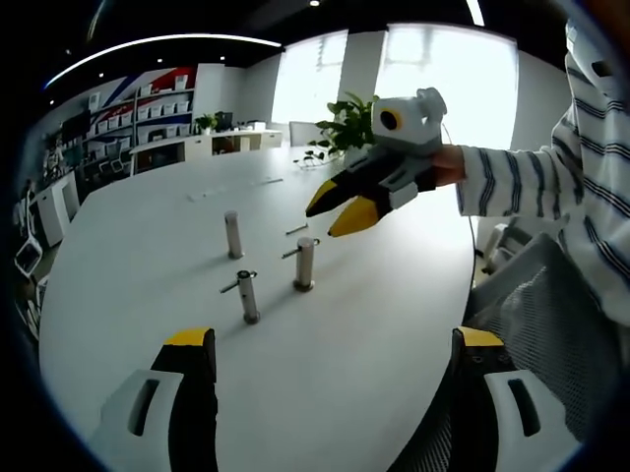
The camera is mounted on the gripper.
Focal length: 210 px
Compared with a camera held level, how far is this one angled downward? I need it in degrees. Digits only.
31
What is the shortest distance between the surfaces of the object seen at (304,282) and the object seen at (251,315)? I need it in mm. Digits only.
60
